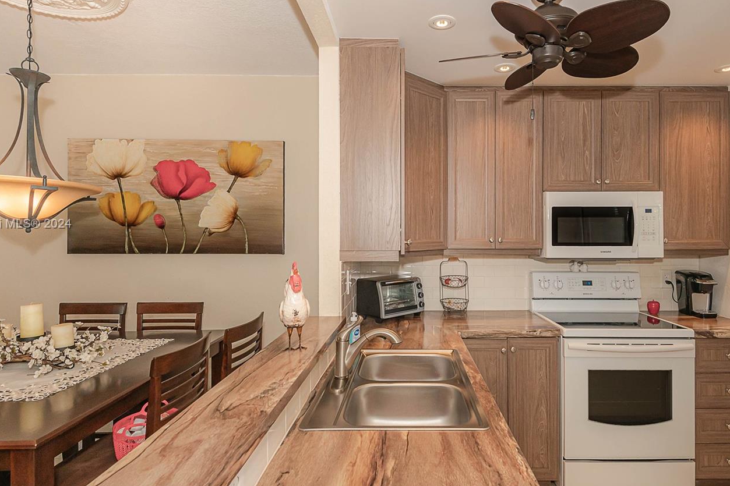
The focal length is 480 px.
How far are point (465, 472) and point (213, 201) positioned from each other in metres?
2.66

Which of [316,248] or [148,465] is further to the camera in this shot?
[316,248]

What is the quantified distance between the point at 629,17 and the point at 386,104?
118 cm

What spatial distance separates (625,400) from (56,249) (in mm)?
3773

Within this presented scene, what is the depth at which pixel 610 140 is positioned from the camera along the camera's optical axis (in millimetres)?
3188

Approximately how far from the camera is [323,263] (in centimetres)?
245

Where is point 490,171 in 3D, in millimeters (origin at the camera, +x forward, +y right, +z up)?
(3187, 821, 471)

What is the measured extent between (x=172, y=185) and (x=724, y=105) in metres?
3.72

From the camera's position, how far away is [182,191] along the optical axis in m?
3.30

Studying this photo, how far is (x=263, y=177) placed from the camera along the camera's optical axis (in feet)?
10.9

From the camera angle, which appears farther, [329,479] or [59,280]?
[59,280]

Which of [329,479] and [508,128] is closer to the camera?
[329,479]

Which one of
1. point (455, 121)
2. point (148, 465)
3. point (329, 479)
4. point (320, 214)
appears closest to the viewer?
point (148, 465)

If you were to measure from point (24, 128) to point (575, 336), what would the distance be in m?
3.89

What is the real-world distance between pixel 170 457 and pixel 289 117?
2779 mm

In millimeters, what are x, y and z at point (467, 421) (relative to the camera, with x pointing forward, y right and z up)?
(1515, 313, -544)

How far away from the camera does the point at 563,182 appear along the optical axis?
10.5 feet

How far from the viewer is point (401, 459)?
1195mm

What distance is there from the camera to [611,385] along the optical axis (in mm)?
2847

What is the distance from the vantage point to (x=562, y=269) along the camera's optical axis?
11.5 feet

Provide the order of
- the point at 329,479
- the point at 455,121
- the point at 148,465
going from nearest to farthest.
the point at 148,465 < the point at 329,479 < the point at 455,121

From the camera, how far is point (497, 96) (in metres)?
3.17

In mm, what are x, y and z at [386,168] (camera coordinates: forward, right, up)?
(2425, 107, 378)
